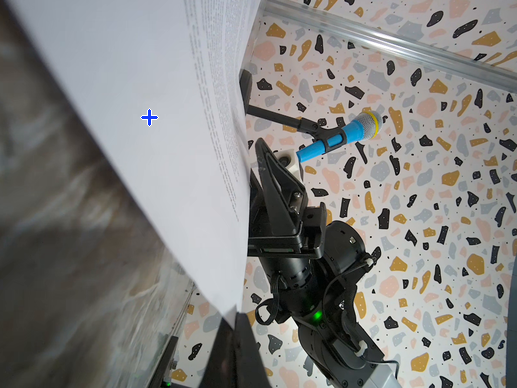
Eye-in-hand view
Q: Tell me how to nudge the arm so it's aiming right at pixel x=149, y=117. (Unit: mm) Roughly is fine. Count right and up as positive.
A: -19, 82
